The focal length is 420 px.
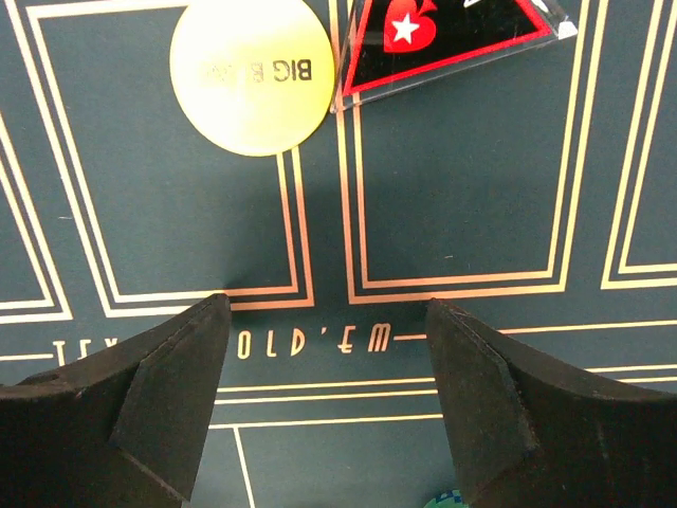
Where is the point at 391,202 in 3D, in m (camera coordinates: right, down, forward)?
(0.019, -0.017, 0.139)

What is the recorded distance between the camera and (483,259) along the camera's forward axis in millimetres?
146

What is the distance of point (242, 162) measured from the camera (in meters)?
0.134

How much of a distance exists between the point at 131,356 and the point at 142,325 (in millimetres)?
75

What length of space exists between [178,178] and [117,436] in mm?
86

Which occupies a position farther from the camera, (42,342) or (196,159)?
(42,342)

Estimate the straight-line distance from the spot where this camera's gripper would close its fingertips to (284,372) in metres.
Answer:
0.037

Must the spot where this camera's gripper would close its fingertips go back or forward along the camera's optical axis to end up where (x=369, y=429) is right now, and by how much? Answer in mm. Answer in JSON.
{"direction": "forward", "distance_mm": 27}

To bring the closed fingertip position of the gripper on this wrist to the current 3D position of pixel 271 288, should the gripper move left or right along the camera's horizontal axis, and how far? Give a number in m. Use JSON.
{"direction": "left", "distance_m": 0.021}

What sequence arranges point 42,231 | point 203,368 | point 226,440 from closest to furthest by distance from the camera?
point 203,368 → point 42,231 → point 226,440

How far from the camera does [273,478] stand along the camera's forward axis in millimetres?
187

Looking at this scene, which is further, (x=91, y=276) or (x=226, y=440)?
(x=226, y=440)

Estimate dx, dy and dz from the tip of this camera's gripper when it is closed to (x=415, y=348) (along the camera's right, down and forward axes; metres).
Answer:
(0.033, 0.018, 0.011)

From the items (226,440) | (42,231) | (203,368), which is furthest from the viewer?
(226,440)

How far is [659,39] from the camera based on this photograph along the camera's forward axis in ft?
0.393

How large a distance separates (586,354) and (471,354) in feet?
0.289

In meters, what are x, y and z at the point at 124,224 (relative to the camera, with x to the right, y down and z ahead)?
(-0.073, -0.009, 0.142)

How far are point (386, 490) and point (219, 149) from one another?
0.165m

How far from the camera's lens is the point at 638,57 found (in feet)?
0.399

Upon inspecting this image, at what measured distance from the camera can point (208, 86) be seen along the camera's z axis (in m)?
0.124

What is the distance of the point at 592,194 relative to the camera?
137mm

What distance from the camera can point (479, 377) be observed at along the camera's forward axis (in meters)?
0.097

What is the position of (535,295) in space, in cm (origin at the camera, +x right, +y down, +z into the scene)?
(7.3, 1.6, 15.2)

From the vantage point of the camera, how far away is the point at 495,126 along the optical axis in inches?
5.09

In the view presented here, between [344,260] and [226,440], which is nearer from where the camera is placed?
[344,260]

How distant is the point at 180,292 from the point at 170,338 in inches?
2.15

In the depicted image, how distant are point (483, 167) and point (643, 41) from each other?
56mm
